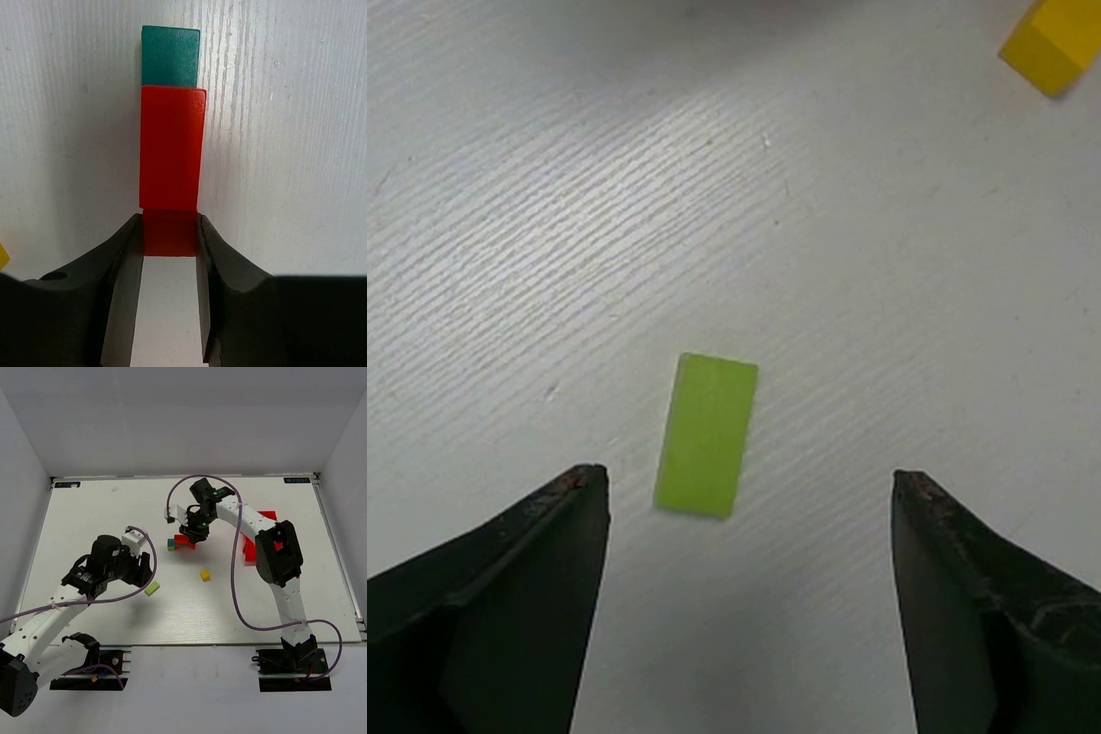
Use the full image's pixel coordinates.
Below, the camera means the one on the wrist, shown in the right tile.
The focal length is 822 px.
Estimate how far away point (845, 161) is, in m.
0.28
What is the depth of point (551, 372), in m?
0.26
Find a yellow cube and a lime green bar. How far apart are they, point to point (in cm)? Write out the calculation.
Yellow cube: pixel (1060, 32), depth: about 27.3 cm
Lime green bar: pixel (705, 432), depth: about 26.2 cm
Offset across the image: about 17.8 cm
Depth offset = 27.3 - 26.2 = 1.1 cm
Straight-line distance = sqrt(offset across the image^2 + depth offset^2) = sqrt(17.8^2 + 1.1^2) = 17.8 cm
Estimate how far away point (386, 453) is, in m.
0.25
